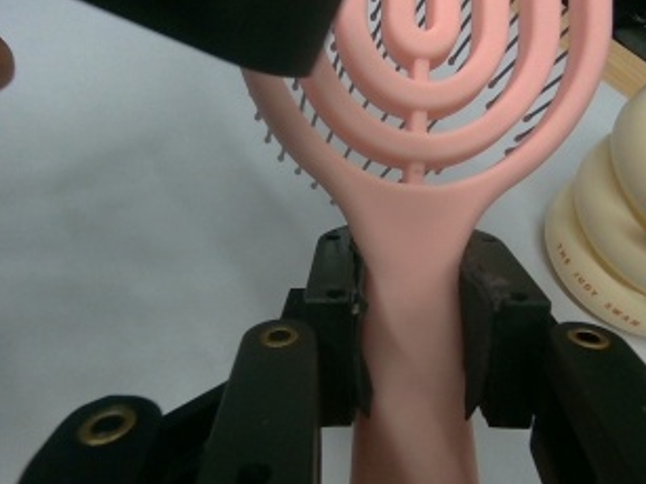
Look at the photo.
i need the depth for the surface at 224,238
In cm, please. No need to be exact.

Approximately 24 centimeters

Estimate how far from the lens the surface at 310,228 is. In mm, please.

Approximately 248 millimeters

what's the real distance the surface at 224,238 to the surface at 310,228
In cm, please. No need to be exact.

Approximately 4 centimeters

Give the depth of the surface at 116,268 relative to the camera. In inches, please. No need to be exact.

Approximately 9 inches

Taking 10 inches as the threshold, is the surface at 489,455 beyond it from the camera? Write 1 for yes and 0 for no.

0

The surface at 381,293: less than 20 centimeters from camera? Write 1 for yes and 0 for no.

1

